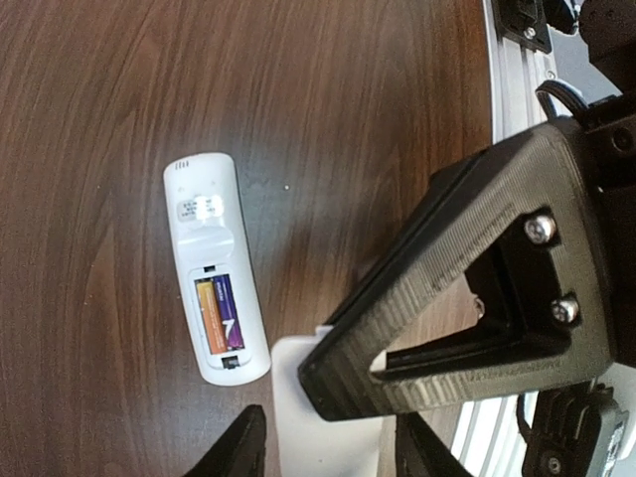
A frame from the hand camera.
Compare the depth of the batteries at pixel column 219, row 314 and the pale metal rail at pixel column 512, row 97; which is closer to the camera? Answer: The batteries is closer.
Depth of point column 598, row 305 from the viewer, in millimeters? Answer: I'd estimate 61 millimeters.
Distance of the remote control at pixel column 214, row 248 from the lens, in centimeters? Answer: That's 18.3 centimeters.
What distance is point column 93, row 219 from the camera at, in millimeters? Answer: Roughly 189 millimeters from the viewpoint.
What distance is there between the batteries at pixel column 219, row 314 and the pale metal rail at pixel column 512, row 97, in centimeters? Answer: I'd say 28.9 centimeters.
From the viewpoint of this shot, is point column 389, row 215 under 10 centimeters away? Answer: Nope.
